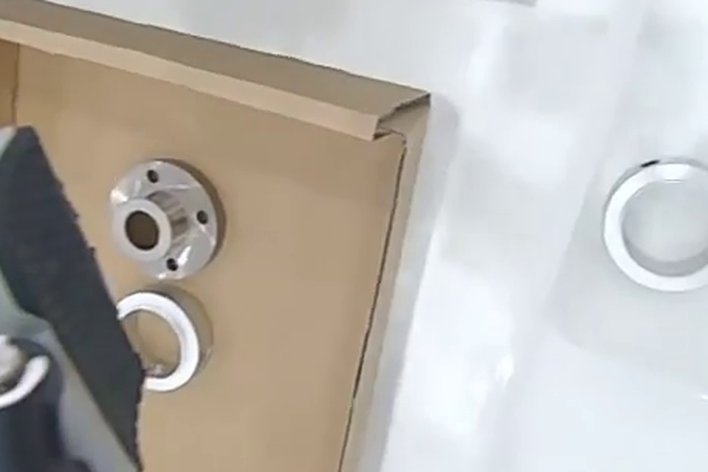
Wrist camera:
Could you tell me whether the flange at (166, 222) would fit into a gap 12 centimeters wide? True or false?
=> True
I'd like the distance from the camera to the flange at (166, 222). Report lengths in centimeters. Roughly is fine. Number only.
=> 32
